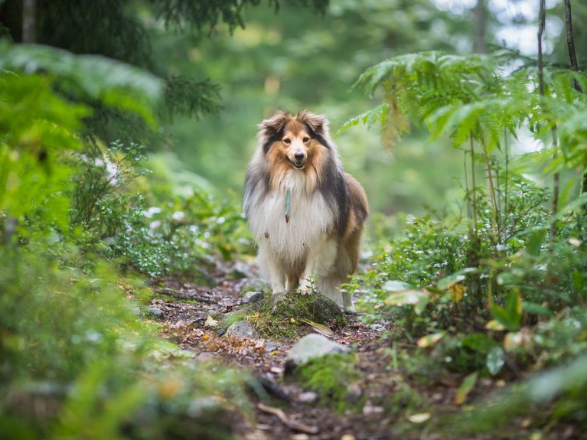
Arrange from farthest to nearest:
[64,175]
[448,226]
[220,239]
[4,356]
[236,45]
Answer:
[236,45] > [220,239] > [448,226] > [64,175] > [4,356]

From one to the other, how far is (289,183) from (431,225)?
1852 mm

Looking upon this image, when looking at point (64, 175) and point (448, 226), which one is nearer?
point (64, 175)

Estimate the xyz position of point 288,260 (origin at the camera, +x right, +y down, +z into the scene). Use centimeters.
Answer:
(-5, 41, 637)

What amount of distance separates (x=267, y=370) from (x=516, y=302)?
1.69 m

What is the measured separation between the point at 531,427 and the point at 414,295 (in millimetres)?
990

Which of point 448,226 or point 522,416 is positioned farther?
point 448,226

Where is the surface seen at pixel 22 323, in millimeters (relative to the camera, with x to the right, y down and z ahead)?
(-1353, 516, 3169)

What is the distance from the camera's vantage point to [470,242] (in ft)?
13.6

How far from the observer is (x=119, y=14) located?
734 cm

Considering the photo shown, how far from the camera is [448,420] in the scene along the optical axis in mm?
3193

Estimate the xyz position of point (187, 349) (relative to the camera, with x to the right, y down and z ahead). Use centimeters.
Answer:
(-75, 92, 447)

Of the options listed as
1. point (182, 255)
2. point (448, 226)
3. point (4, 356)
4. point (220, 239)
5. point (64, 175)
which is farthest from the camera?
point (220, 239)

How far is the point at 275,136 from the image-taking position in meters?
6.32

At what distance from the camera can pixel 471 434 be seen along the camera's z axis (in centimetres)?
304

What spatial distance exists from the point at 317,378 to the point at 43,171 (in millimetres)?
1908

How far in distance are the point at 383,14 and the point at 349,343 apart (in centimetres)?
1427

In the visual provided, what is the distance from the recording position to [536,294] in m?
3.74

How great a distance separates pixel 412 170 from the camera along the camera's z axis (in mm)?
18383

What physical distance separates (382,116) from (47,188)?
2.37 meters

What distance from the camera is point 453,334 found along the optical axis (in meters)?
3.72

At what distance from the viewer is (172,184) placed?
10.6 meters
